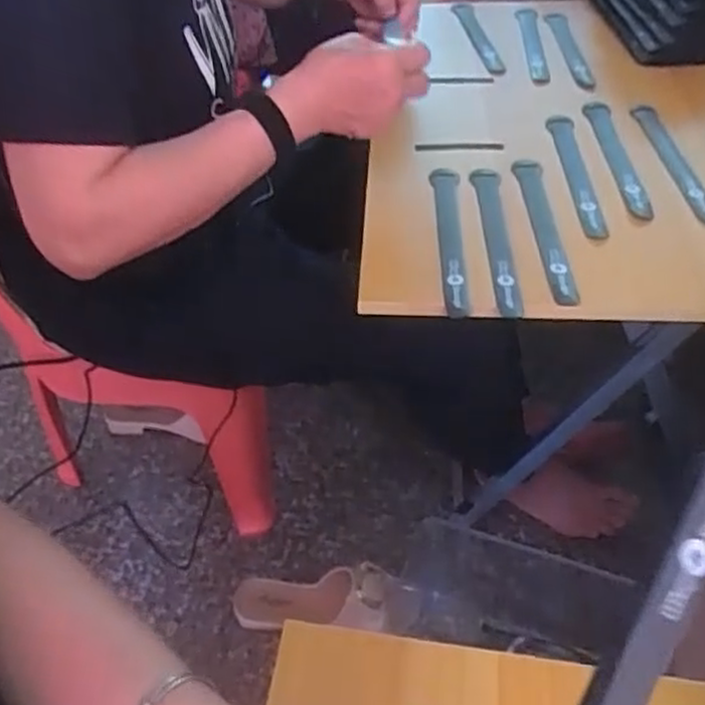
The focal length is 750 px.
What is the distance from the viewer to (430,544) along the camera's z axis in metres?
1.056

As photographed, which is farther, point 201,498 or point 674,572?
point 201,498

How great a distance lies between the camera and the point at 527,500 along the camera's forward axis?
42.55 inches

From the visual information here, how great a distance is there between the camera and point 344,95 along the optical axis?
0.661 m

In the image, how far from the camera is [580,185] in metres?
0.704

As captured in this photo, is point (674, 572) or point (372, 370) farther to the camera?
point (372, 370)

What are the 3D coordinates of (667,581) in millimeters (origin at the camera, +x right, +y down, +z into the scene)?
(113, 82, 272)

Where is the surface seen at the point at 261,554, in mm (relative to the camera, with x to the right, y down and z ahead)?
(-133, 297, 1091)

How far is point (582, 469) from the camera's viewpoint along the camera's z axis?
117.3 cm

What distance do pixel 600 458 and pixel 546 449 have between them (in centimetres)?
26.9

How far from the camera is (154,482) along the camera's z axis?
1.248 m

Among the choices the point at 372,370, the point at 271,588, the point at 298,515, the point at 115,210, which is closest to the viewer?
the point at 115,210

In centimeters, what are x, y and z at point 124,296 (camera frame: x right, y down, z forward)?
(-23.5, -5.8, 76.3)

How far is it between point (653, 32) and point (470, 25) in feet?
0.807

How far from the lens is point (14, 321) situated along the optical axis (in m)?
0.940

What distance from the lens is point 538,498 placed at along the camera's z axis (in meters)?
1.075

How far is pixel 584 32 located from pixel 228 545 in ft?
2.902

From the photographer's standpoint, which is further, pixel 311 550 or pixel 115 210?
pixel 311 550

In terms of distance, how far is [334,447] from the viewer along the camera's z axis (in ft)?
3.968

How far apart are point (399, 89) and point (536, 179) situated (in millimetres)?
161

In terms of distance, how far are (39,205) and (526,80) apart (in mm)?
581

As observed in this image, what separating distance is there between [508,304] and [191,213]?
27.7cm

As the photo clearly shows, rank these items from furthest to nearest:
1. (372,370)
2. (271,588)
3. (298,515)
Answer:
(298,515) → (271,588) → (372,370)
